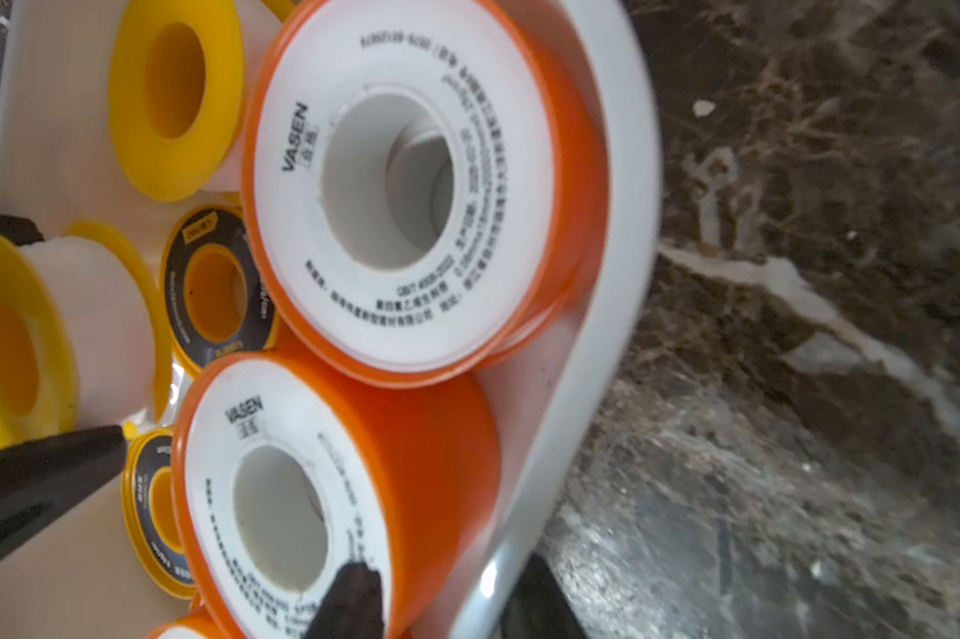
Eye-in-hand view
My fingers vs the plain yellow spool located at column 14, row 334: how far apart, left to right?
A) left 102 mm
B) right 102 mm
A) left 102 mm
I need the approach-axis distance from the fingertips to the plain yellow spool located at column 14, row 334.
A) 48 mm
B) 87 mm
A) 48 mm
What's the image-vertical offset of the plain yellow spool located at column 14, row 334 from the gripper's line in the wrist camera?
up 15 mm
